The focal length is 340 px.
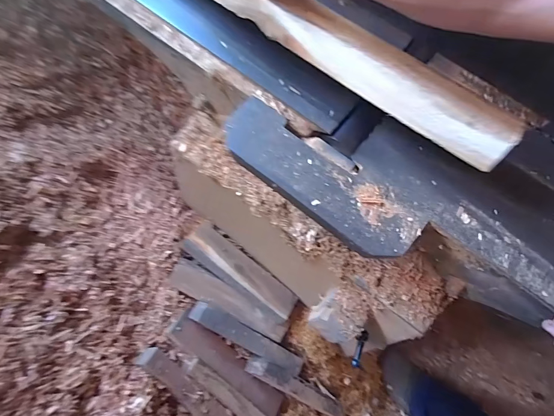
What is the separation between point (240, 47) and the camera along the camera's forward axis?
0.43m

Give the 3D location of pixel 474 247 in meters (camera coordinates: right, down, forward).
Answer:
(0.209, 0.042, 0.363)

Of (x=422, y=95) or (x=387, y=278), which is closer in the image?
(x=422, y=95)

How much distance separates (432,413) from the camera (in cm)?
94.8

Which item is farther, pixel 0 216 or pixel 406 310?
pixel 0 216

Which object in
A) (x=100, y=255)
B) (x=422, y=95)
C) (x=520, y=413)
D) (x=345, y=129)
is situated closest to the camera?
(x=422, y=95)

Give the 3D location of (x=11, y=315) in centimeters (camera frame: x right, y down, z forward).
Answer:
(-45.0, 18.1, 57.8)

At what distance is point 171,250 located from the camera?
73.5cm

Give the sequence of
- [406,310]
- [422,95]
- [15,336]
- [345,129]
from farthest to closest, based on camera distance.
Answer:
[15,336]
[406,310]
[345,129]
[422,95]

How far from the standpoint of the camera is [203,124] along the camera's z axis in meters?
0.55

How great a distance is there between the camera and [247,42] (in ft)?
1.43

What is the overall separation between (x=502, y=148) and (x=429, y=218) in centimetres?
9.5

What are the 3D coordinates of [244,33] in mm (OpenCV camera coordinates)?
(-42, -223, 438)

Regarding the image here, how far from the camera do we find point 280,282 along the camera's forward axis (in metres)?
0.76

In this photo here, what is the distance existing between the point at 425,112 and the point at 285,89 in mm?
162

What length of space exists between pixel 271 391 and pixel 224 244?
36.5cm

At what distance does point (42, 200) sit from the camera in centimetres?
67.9

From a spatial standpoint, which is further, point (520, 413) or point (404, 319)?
point (520, 413)

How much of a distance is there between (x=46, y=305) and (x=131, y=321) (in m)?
0.15

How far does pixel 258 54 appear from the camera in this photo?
431mm

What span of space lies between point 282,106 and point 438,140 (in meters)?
0.18

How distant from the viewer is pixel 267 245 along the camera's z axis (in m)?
0.77

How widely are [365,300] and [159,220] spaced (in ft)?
1.52
